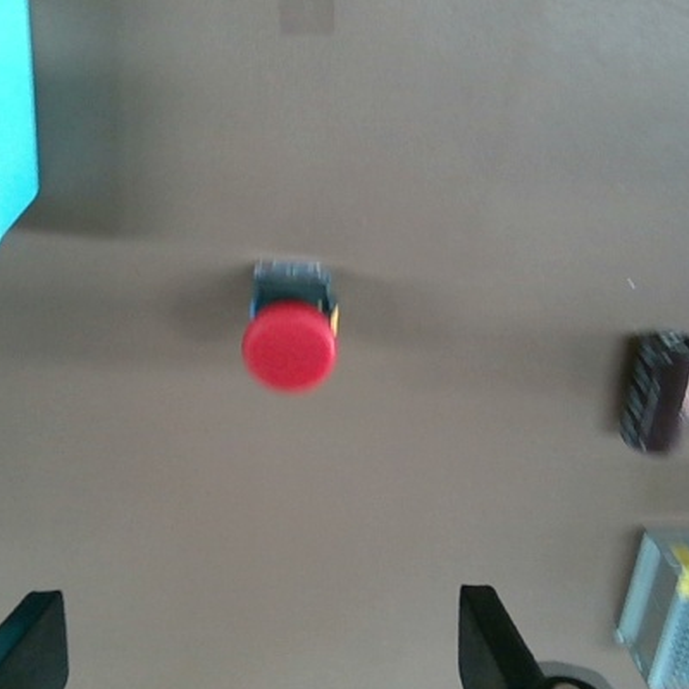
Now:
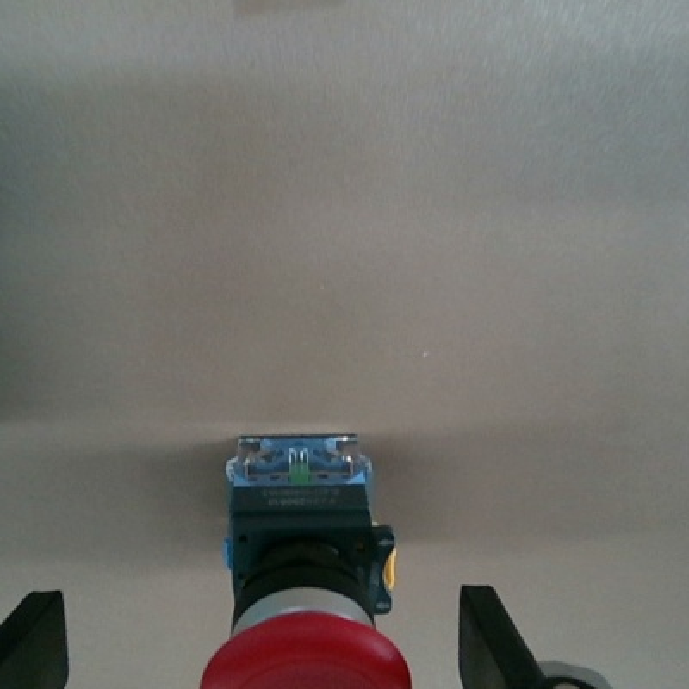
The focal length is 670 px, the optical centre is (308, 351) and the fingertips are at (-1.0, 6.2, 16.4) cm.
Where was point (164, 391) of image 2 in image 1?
[223, 230]
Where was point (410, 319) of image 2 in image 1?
[358, 200]
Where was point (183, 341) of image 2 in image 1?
[236, 201]
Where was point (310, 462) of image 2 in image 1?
[298, 273]
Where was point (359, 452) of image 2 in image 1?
[325, 269]
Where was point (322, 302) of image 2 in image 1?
[312, 186]
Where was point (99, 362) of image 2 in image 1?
[189, 210]
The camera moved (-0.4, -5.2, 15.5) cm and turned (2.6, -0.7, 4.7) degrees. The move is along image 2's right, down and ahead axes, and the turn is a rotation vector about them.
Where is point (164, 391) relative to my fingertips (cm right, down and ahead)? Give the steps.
Match in image 1: (223, 230)
Lens distortion: small
Corrected for the turn = (223, 230) rotated by (-2.6, 0.7, -4.7) degrees = (224, 268)
Shift in y = 268 − 391 = -123 px
Pixels from centre = 268 − 351 = -83 px
Depth = (focal length × move down − pixels from centre × move ahead) ÷ shift = (670 × (-5.2) − (-83) × 15.5) ÷ (-123) = (-3484 − (-1286.5)) ÷ (-123) = -2197.5 ÷ (-123) = 17.9 cm
Right of the camera = (x − centre x) × depth ÷ focal length = (164 − 308) × 17.9 ÷ 670 = -3.8 cm
Down from the camera = (y − centre y) × depth ÷ focal length = (391 − 351) × 17.9 ÷ 670 = 1.1 cm
From the fingertips = (right, down, depth) − fingertips = (-3.8, 1.1, 17.9) − (-1.0, 6.2, 16.4) = (-2.8, -5.1, 1.5) cm
Would closing now pinch that exact spot? no
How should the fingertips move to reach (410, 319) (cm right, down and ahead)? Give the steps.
Match in image 1: (358, 200)
Lens distortion: small
Corrected for the turn = (358, 200) rotated by (-2.6, 0.7, -4.7) degrees = (355, 228)
Shift in y = 228 − 319 = -91 px
Pixels from centre = 228 − 351 = -123 px
Depth = (focal length × move down − pixels from centre × move ahead) ÷ shift = (670 × (-5.2) − (-123) × 15.5) ÷ (-91) = (-3484 − (-1906.5)) ÷ (-91) = -1577.5 ÷ (-91) = 17.3 cm
Right of the camera = (x − centre x) × depth ÷ focal length = (410 − 308) × 17.3 ÷ 670 = 2.6 cm
Down from the camera = (y − centre y) × depth ÷ focal length = (319 − 351) × 17.3 ÷ 670 = -0.8 cm
From the fingertips = (right, down, depth) − fingertips = (2.6, -0.8, 17.3) − (-1.0, 6.2, 16.4) = (3.6, -7.0, 0.9) cm
Would closing now pinch that exact spot? no
